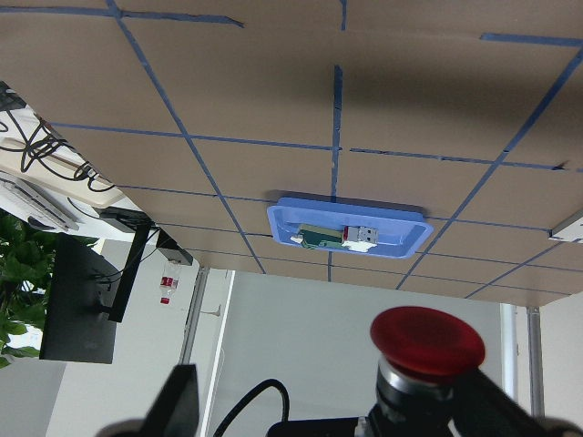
**What's the range from the camera to the red cap at (424, 341), in cm? Roughly is fine. Spell it out.**
fifteen centimetres

**What is the length of the red cap at (424, 341) at its widest or tallest, whichever is longer, in cm? Roughly is fine. Spell it out.**
four centimetres

